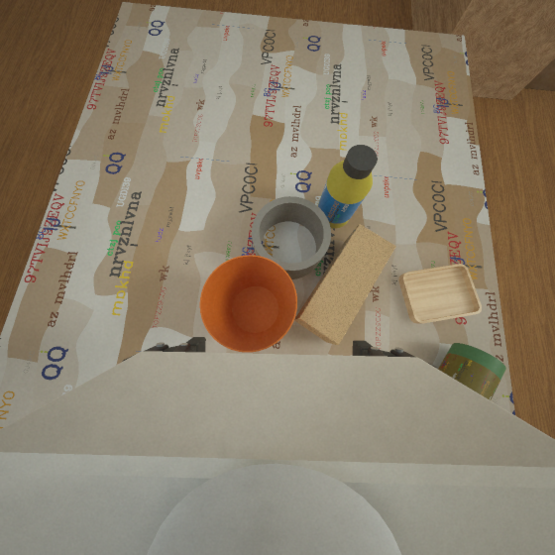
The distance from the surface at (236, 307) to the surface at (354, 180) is 19.7 centimetres.
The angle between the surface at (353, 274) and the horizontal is 0°.
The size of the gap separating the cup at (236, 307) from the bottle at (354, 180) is 10.7 centimetres.
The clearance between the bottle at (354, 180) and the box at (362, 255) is 2.1 centimetres.
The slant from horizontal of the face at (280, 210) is 90°.
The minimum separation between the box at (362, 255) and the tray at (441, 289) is 3.8 centimetres.
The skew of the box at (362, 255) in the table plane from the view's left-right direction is 56°.
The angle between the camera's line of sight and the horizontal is 77°.
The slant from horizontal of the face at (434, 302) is 0°.
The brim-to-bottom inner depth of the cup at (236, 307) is 7.9 centimetres.
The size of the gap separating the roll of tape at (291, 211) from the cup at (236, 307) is 1.0 centimetres.
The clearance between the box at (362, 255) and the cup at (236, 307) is 1.1 centimetres.
